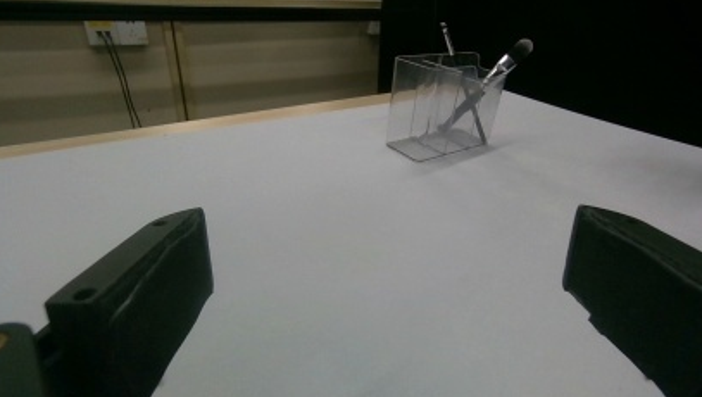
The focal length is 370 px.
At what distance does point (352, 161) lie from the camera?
0.395m

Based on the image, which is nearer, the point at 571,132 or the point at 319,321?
the point at 319,321

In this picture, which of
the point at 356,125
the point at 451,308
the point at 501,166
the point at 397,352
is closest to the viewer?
the point at 397,352

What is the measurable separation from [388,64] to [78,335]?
1.483 meters

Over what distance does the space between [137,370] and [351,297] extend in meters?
0.172

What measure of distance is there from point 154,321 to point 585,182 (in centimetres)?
43.1

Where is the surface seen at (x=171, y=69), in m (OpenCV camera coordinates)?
(-0.667, -0.478, 1.373)

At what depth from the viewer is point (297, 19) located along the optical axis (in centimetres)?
118.5

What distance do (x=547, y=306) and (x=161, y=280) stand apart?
0.235 m

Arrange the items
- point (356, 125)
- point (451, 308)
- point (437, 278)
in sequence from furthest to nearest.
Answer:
1. point (356, 125)
2. point (437, 278)
3. point (451, 308)

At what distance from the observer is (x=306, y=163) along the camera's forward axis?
0.384 m

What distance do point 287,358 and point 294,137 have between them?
0.294m

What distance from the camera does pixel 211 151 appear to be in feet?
1.282

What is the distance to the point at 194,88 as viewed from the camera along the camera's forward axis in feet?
4.790

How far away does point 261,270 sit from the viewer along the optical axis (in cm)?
24.3

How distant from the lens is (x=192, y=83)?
144.7cm

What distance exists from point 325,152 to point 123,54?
121.2 cm

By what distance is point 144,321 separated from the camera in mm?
66

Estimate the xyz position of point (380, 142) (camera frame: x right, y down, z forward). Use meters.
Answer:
(0.035, -0.067, 0.443)

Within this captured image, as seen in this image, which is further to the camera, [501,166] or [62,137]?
[62,137]

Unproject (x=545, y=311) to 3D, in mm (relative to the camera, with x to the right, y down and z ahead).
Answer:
(120, 70, 230)

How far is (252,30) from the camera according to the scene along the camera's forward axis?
1485 mm

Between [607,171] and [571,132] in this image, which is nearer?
[607,171]
